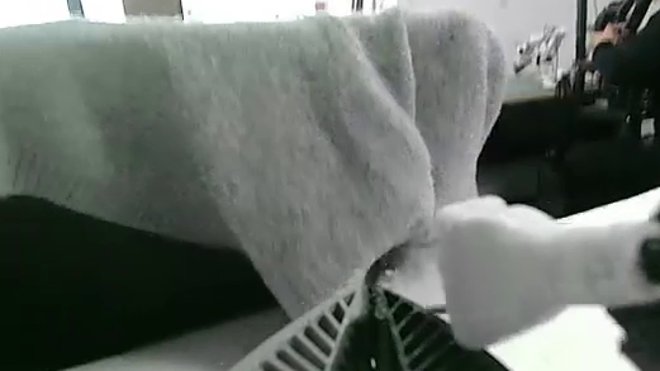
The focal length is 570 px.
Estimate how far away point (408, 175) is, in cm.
38.2
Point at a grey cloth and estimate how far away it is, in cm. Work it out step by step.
Position in the image: (305, 143)
Edge pixels: (249, 24), (257, 270)
Size in the image = sqrt((257 - 249)**2 + (270 - 24)**2) = 246 px
Real size ~ 15.6 cm
Distance from the camera = focal length * real size / size in the image = 570 * 15.6 / 246 = 36.1 cm
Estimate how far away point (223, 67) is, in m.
0.351
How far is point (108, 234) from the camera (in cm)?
38.0
